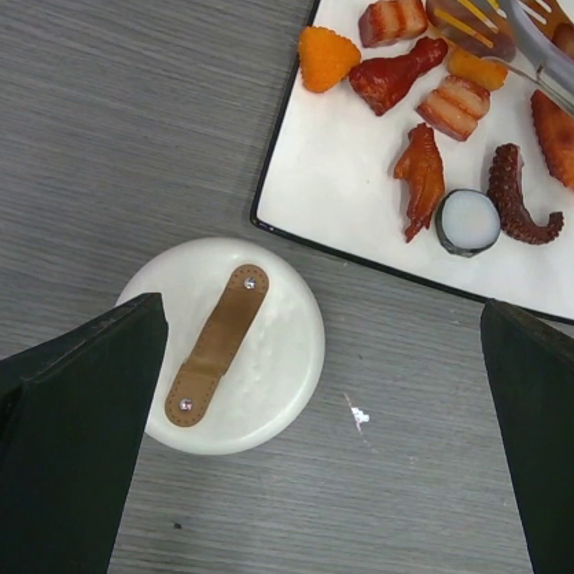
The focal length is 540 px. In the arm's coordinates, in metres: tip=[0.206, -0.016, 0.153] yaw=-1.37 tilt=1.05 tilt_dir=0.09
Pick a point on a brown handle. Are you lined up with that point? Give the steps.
Brown handle: at (221, 337)
Where the gripper would land, going straight down: (277, 318)
Gap right in the picture ~ -0.026 m
Gap up in the picture ~ -0.009 m
Picture right, in the arm's axes = (cos(yaw), sin(yaw)) = (cos(-1.37), sin(-1.37)) = (0.199, -0.980)
Picture up, in the arm's axes = (-sin(yaw), cos(yaw)) = (0.980, 0.199)
Move = gap right * picture right + gap up * picture up = -0.026 * (0.199, -0.980) + (-0.009) * (0.980, 0.199) = (-0.014, 0.024) m
Target = tip + move = (0.206, -0.016) + (-0.014, 0.024) = (0.192, 0.008) m
Length of the move = sqrt((-0.014)**2 + 0.024**2) = 0.028 m
Lined up (within 0.02 m)? 0.028 >= 0.02, so no
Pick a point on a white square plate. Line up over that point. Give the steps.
White square plate: at (327, 195)
Where the gripper would land, going straight down: (277, 318)
Gap right in the picture ~ 0.026 m
Gap up in the picture ~ 0.065 m
Picture right, in the arm's axes = (cos(yaw), sin(yaw)) = (cos(-1.37), sin(-1.37)) = (0.199, -0.980)
Picture up, in the arm's axes = (-sin(yaw), cos(yaw)) = (0.980, 0.199)
Move = gap right * picture right + gap up * picture up = 0.026 * (0.199, -0.980) + 0.065 * (0.980, 0.199) = (0.069, -0.013) m
Target = tip + move = (0.206, -0.016) + (0.069, -0.013) = (0.275, -0.029) m
Length of the move = sqrt(0.069**2 + (-0.013)**2) = 0.070 m
Lined up before the move (within 0.02 m)? 0.070 >= 0.02, so no
